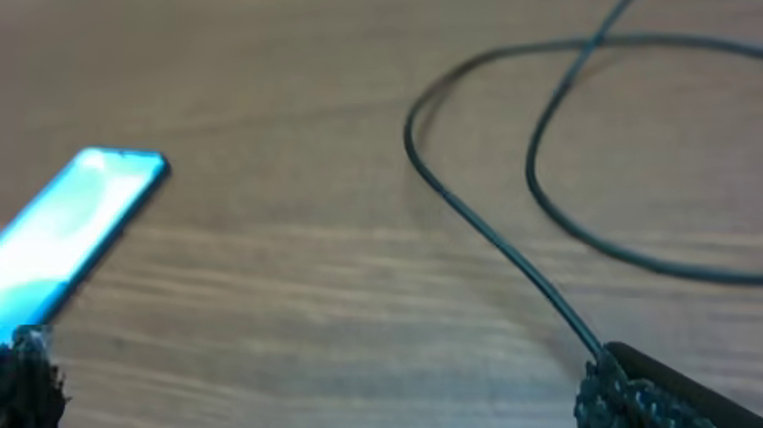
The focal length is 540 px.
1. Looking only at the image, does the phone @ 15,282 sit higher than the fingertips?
Yes.
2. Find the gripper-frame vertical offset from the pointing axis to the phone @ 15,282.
Go 4.2 in down.
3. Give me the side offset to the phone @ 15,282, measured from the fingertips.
My estimate is 6.9 in left.
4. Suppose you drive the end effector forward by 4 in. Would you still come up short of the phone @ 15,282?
Yes
